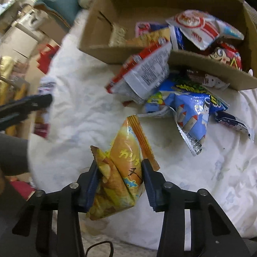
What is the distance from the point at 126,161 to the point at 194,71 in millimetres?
159

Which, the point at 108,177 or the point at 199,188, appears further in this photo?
the point at 199,188

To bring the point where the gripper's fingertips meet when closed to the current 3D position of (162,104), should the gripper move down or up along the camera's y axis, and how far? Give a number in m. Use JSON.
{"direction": "up", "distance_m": 0.068}

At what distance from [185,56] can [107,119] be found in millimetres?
156

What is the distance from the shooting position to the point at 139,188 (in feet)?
0.33

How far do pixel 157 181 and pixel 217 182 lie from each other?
0.437 feet

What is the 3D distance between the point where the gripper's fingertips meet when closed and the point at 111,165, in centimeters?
3.2

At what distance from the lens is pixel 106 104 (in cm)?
21.1

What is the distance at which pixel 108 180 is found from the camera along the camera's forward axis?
9.1 cm

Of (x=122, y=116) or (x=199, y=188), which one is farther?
(x=122, y=116)

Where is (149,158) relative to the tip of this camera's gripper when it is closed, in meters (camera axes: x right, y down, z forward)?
(0.030, -0.008, 0.000)

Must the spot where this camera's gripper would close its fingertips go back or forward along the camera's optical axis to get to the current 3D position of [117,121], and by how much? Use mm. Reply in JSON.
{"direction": "forward", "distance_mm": 71}

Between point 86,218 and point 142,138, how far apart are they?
19.3 cm

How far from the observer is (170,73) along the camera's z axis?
16.7cm

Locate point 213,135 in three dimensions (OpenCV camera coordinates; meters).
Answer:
(0.132, 0.009, 0.153)

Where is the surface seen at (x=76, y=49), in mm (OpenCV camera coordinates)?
(-148, -233, 279)

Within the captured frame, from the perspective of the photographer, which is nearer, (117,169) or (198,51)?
(117,169)

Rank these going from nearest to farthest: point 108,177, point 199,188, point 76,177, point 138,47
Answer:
1. point 108,177
2. point 138,47
3. point 199,188
4. point 76,177

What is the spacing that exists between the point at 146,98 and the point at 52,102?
0.451 feet

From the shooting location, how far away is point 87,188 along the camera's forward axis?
73 mm

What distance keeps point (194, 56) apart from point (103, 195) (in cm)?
17.3

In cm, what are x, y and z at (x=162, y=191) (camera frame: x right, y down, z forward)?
(2.3, 4.2, 7.2)

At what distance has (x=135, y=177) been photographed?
9.7 centimetres

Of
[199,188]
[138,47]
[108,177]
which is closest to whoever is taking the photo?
[108,177]

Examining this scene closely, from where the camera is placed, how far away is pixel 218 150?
14.6 cm

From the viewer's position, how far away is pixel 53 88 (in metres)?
0.16

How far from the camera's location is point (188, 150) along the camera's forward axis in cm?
16.1
